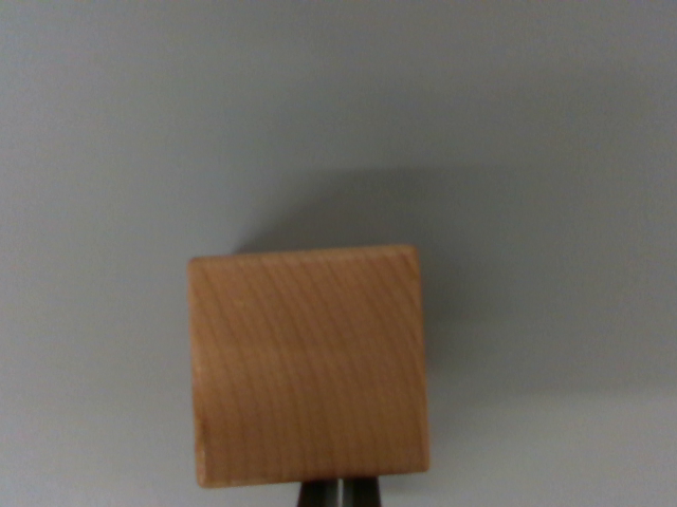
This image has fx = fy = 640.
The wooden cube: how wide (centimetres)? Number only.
4.2

